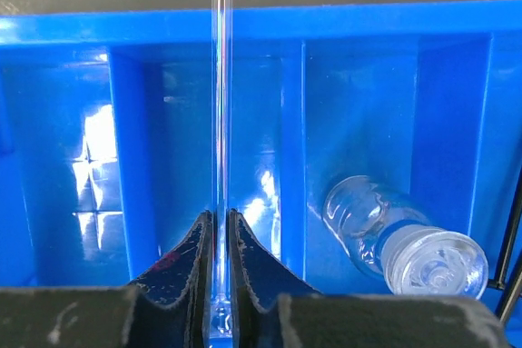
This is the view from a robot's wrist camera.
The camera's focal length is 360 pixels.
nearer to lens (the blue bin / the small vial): small vial
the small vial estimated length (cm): 9.5
